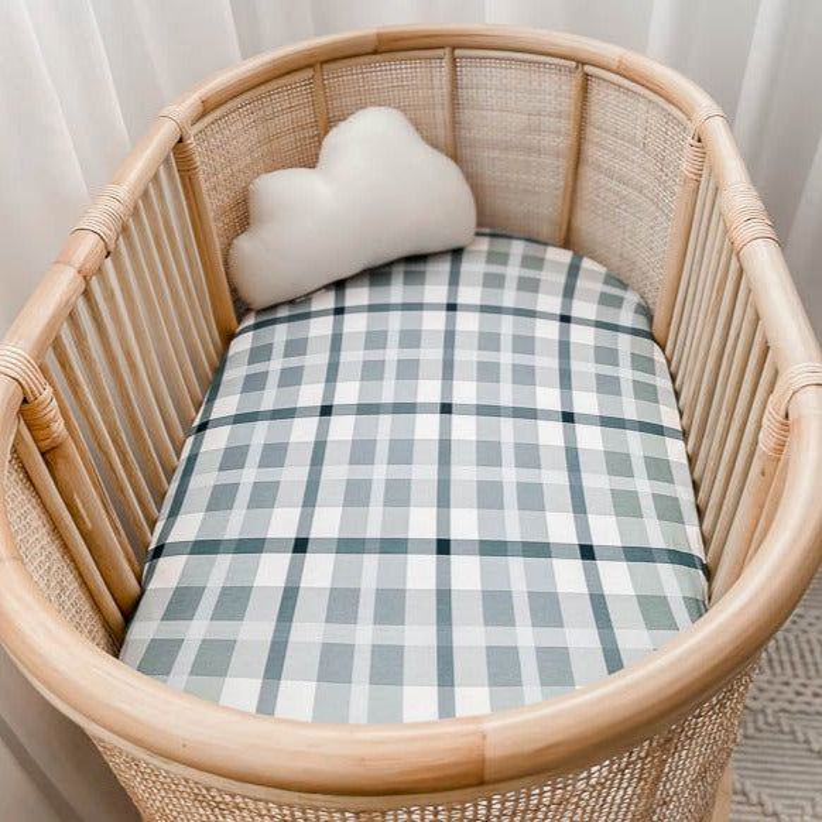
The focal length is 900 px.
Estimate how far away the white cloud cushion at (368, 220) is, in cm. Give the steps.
Opposite edges: (228, 271), (474, 195)
Actual span ~ 35.6 cm
Span in the image = sqrt((474 - 228)**2 + (271 - 195)**2) = 257 px
Distance from the camera = focal length * actual span / span in the image = 900 * 35.6 / 257 = 124.7 cm
